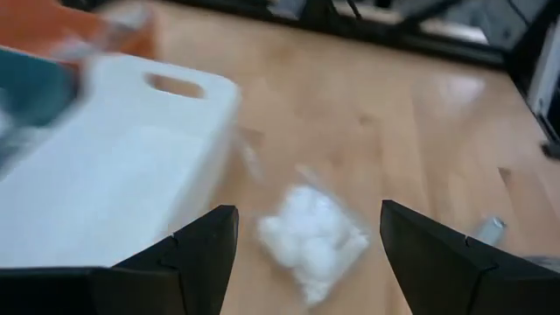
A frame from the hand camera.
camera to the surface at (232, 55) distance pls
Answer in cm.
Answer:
43.1
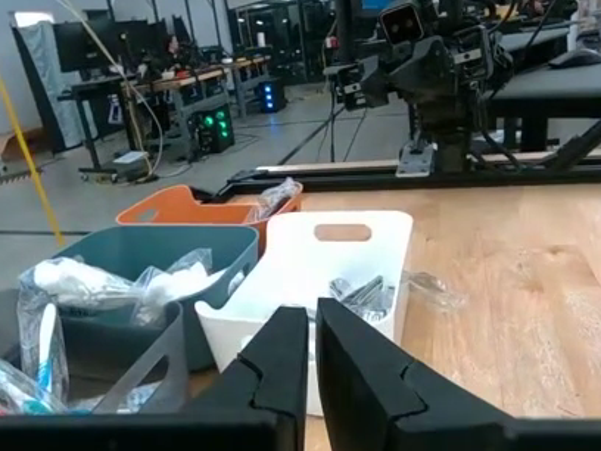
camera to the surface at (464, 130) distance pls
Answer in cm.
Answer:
71.7
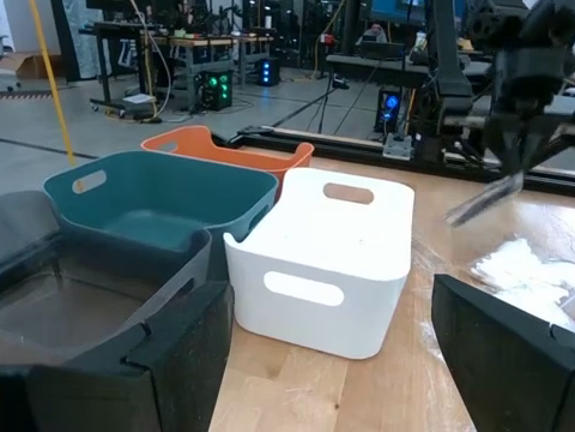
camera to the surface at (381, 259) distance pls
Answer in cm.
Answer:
42.9
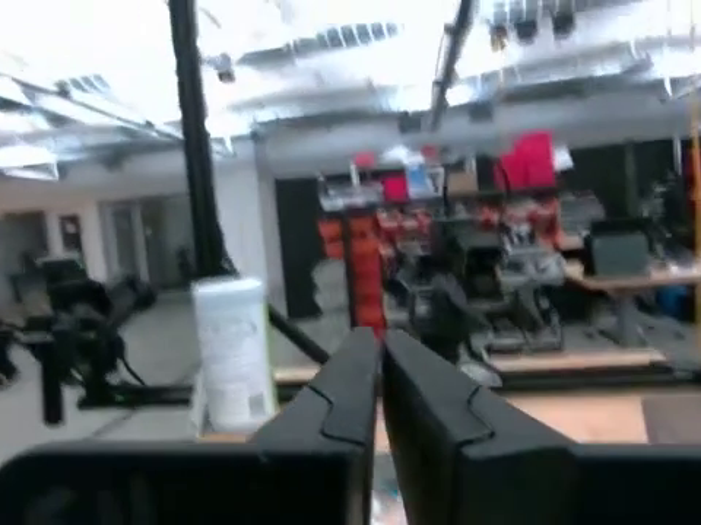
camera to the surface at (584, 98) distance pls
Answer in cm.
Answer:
479.7
